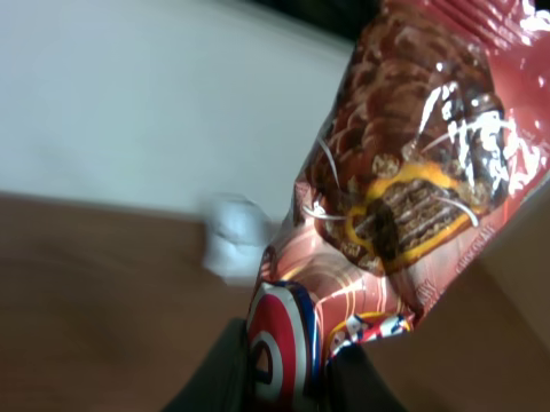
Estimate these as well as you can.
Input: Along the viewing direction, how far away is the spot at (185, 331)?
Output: Around 552 millimeters.
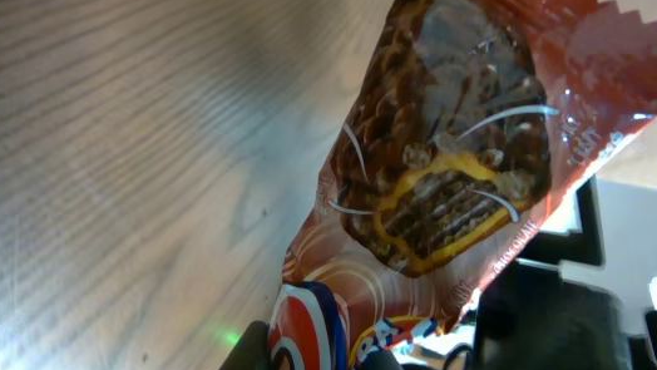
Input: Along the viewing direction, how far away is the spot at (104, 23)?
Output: Around 131 millimeters.
